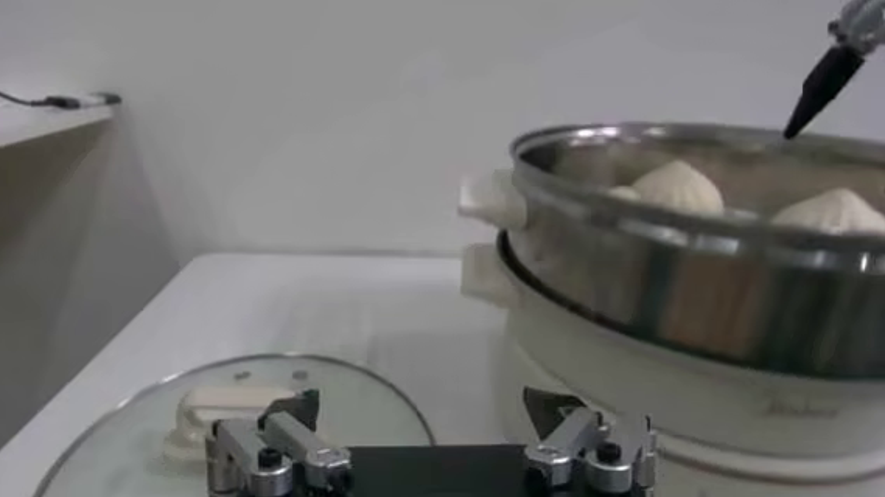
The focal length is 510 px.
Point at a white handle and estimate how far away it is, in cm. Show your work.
Pixel: (490, 202)
Edges: (460, 193), (525, 202)
Size in the image = √((525 - 460)² + (202 - 193)²) = 66 px
Actual size ≈ 4.5 cm
Distance = focal length × actual size / size in the image = 510 × 4.5 / 66 = 34.8 cm
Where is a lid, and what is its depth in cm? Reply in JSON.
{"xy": [123, 485], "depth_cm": 36.8}
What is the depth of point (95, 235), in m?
0.752
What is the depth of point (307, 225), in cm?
73.3
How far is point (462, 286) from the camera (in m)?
0.383
